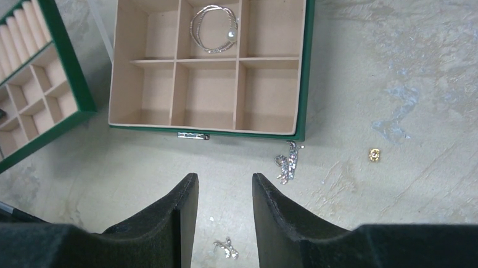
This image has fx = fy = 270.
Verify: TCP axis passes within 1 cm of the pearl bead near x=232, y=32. no
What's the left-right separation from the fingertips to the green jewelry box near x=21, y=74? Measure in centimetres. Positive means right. -24.7
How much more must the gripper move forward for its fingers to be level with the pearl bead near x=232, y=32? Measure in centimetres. 22.2
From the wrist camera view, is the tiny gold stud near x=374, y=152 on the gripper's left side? no
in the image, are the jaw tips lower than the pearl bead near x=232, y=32 yes
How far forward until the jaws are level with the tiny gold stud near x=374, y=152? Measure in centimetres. 9.0
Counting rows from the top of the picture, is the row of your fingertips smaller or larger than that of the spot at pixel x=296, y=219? smaller
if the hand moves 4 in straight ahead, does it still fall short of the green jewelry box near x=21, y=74 yes
